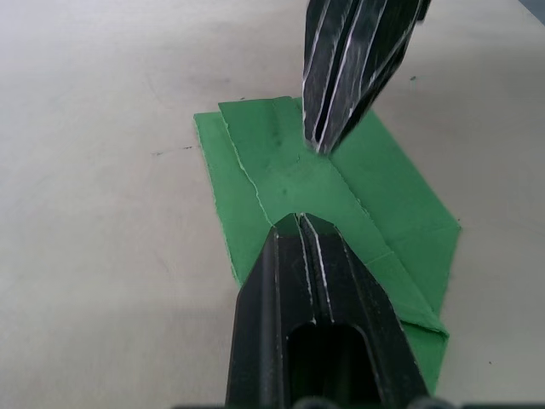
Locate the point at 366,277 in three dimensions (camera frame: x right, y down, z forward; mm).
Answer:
(20, 16, 69)

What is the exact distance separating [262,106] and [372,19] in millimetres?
64

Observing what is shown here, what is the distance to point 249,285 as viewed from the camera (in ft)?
0.236

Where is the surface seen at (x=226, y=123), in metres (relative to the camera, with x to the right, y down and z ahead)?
(-0.018, -0.032, 0.137)

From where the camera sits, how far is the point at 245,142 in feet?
0.425

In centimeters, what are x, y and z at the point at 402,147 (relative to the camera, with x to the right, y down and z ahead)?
(5.1, -2.0, 12.9)

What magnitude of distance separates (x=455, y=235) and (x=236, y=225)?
0.071 m

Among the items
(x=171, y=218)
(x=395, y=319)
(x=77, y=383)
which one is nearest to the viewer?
(x=395, y=319)

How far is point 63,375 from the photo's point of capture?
0.085m

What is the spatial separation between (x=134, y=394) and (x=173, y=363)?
0.011 meters

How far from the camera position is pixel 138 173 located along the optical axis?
12.3cm

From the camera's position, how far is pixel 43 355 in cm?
8.8

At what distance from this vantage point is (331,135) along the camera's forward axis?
10.2cm

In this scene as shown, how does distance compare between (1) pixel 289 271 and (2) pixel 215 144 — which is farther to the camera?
(2) pixel 215 144

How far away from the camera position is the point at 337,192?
11.7 centimetres

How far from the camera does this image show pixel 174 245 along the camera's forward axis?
4.13 inches

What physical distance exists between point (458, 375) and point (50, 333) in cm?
10.8

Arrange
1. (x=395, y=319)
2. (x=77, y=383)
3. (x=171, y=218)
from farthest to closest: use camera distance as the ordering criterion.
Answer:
(x=171, y=218)
(x=77, y=383)
(x=395, y=319)

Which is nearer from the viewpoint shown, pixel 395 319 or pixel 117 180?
pixel 395 319

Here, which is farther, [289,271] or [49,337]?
[49,337]

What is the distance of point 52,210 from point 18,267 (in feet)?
0.069

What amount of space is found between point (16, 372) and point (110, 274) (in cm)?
3.2

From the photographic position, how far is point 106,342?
0.090m
